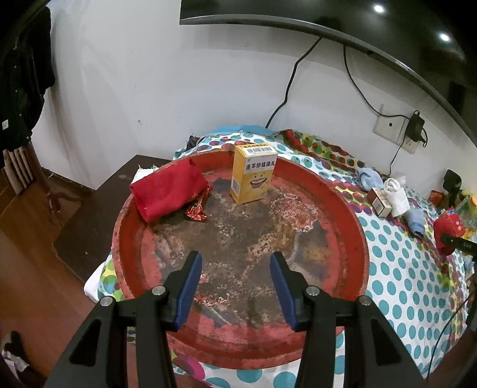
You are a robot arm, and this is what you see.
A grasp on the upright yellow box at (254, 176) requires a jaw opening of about 5.8 centimetres.
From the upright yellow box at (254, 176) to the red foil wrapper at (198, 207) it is 8.6 centimetres.
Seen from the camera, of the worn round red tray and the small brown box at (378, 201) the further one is the small brown box.
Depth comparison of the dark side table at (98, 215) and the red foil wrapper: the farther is the dark side table.
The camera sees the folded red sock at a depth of 22.7 centimetres.
